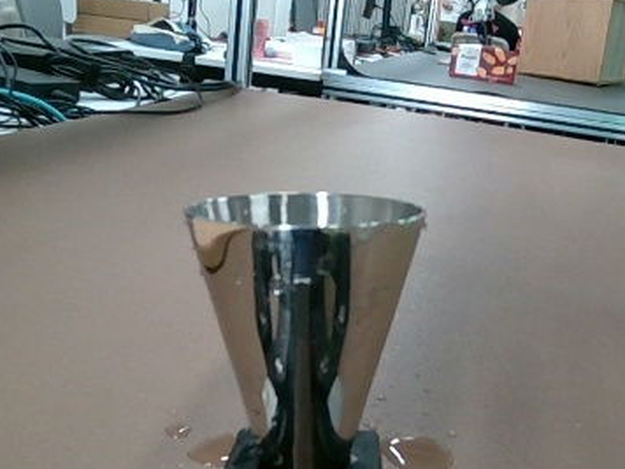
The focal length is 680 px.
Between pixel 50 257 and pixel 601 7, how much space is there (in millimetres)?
2633

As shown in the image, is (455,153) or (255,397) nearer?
(255,397)

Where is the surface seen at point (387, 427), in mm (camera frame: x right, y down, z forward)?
(31, 81, 285)

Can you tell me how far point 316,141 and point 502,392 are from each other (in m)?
0.59

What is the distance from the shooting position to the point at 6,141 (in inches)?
27.92

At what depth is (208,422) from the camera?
10.99 inches

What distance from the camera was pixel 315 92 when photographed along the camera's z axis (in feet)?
6.12

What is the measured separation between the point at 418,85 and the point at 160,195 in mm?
1371

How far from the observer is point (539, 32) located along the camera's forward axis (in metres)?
2.71

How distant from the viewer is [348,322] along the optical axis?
0.12m

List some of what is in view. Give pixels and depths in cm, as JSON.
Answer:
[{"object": "steel jigger", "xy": [302, 311], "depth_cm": 11.4}]

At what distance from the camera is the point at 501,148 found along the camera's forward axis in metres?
0.98

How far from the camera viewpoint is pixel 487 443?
280 millimetres

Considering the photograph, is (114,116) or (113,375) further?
(114,116)

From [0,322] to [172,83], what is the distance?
2.888 feet

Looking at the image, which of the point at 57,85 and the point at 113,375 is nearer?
the point at 113,375

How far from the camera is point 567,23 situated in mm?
2630

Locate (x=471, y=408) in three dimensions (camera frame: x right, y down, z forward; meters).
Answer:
(0.072, 0.078, 0.305)
